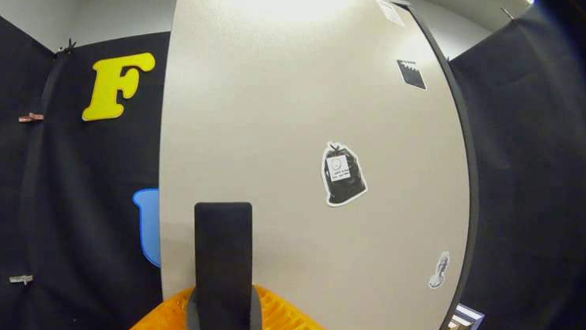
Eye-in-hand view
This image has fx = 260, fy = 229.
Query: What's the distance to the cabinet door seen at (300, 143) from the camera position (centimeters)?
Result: 22.3
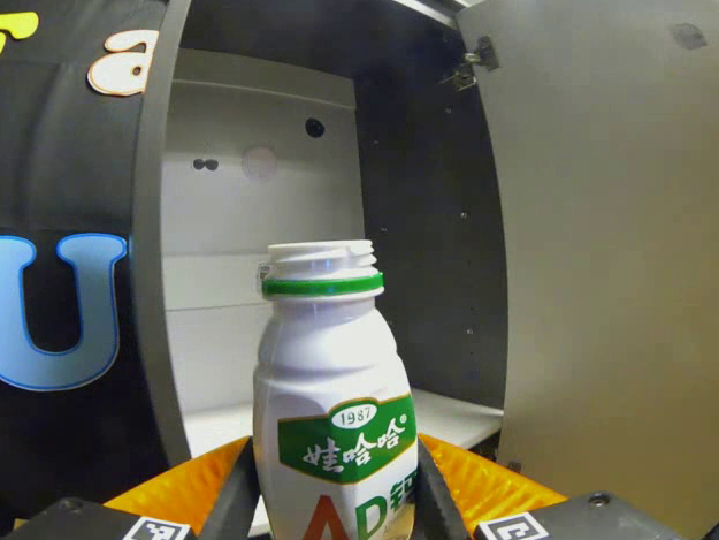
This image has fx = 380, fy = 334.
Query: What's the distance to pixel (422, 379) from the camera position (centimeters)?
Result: 50.4
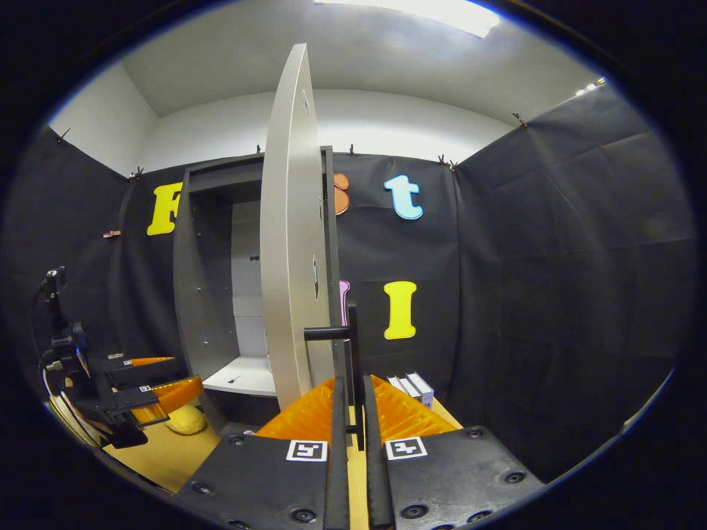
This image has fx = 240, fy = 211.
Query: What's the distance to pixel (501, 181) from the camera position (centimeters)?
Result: 87.2
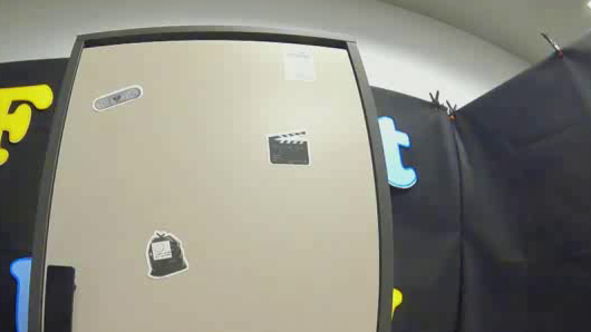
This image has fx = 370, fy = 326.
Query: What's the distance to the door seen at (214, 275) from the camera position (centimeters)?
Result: 32.8
